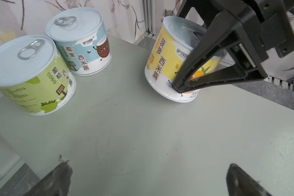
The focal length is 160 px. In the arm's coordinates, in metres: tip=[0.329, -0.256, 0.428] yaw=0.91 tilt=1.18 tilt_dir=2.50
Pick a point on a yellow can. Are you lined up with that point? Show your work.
Yellow can: pixel (163, 57)
Where the gripper would land if lowered straight down: (151, 190)
Offset right in the image ≈ 0.018 m
Offset up in the image ≈ 0.100 m
Image right, in the arm's axes = (cos(yaw), sin(yaw)) = (cos(0.91), sin(0.91)) = (0.614, 0.790)
Image up, in the arm's axes = (-sin(yaw), cos(yaw)) = (-0.790, 0.614)
Move = offset right · image right + offset up · image up = 0.018 · (0.614, 0.790) + 0.100 · (-0.790, 0.614) = (-0.068, 0.076) m
Target = tip + move = (0.329, -0.256) + (-0.068, 0.076) = (0.261, -0.180) m
Distance to move = √((-0.068)² + 0.076²) = 0.102 m
Lined up (within 0.02 m)? 0.102 ≥ 0.02, so no
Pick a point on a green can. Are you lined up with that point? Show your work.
Green can: pixel (28, 77)
Where the gripper would land if lowered straight down: (151, 190)
Offset right in the image ≈ -0.120 m
Offset up in the image ≈ 0.084 m
Image right, in the arm's axes = (cos(yaw), sin(yaw)) = (cos(0.91), sin(0.91)) = (0.614, 0.790)
Image up, in the arm's axes = (-sin(yaw), cos(yaw)) = (-0.790, 0.614)
Move = offset right · image right + offset up · image up = -0.120 · (0.614, 0.790) + 0.084 · (-0.790, 0.614) = (-0.140, -0.043) m
Target = tip + move = (0.329, -0.256) + (-0.140, -0.043) = (0.189, -0.299) m
Distance to move = √((-0.140)² + (-0.043)²) = 0.146 m
Lined up (within 0.02 m)? 0.146 ≥ 0.02, so no
